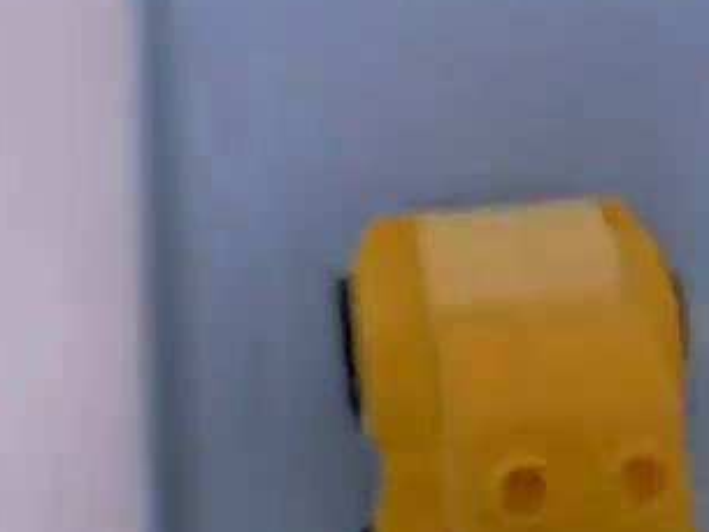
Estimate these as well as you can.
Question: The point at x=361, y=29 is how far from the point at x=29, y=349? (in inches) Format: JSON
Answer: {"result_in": 3.9}

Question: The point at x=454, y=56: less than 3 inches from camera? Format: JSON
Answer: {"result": false}

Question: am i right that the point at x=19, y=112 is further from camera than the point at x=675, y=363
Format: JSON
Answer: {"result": true}

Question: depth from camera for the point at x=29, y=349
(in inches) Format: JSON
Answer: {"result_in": 7.7}

